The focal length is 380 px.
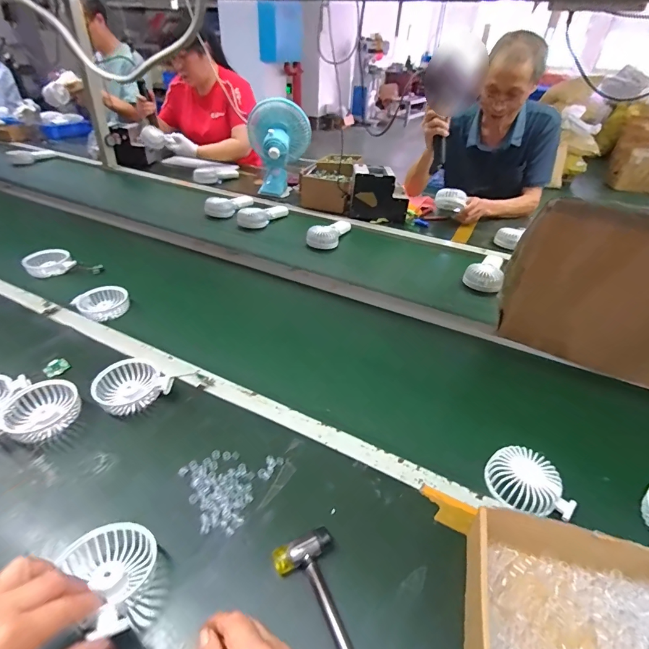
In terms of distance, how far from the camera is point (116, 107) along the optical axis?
6.140 feet

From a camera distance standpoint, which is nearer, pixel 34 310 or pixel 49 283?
pixel 34 310

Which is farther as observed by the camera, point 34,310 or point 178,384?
point 34,310

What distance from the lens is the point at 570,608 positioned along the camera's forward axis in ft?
1.228

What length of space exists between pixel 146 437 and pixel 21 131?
91.59 inches

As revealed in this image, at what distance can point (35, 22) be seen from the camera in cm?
156.4

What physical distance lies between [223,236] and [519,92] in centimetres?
98.0

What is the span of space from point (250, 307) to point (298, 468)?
631 mm

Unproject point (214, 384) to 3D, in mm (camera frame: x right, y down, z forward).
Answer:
(-175, 95, 605)

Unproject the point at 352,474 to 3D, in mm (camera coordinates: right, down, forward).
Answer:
(35, 190, 484)

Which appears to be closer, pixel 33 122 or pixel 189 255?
pixel 189 255

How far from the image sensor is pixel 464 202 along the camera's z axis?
1136mm

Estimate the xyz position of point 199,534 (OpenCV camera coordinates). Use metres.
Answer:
(-0.138, 0.232, 0.422)

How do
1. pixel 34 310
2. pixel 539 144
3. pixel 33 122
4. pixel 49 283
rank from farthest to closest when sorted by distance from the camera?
1. pixel 33 122
2. pixel 539 144
3. pixel 49 283
4. pixel 34 310

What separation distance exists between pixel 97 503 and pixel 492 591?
44.7cm

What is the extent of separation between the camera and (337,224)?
114.5 cm

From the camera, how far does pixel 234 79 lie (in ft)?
5.557

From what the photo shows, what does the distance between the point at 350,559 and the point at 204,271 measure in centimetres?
88.4

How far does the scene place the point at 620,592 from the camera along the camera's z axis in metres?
0.375

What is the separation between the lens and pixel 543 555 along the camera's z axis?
413 mm

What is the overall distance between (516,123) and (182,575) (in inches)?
58.28

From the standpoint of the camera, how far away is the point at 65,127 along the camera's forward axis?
6.818 ft

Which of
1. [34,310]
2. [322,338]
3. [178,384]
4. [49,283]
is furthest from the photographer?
[49,283]
